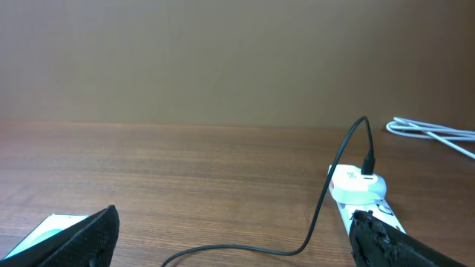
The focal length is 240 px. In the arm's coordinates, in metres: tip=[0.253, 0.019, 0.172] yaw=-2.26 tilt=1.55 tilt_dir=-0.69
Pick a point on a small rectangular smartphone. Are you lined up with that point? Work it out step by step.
Small rectangular smartphone: at (56, 222)
Spot straight below the gripper: below the picture
Error right in the picture ≈ -0.258 m
Error up in the picture ≈ 0.179 m
Picture right, in the arm's axes = (cos(yaw), sin(yaw)) = (cos(-2.26), sin(-2.26)) = (-0.636, -0.772)
Picture up, in the arm's axes = (-sin(yaw), cos(yaw)) = (0.772, -0.636)
Move = error right · picture right + error up · picture up = -0.258 · (-0.636, -0.772) + 0.179 · (0.772, -0.636) = (0.302, 0.085) m
Target = tip + move = (0.253, 0.019) + (0.302, 0.085) = (0.555, 0.104) m
Length of the move = √(0.302² + 0.085²) = 0.314 m
Lined up (within 0.02 m)? 0.314 ≥ 0.02, so no
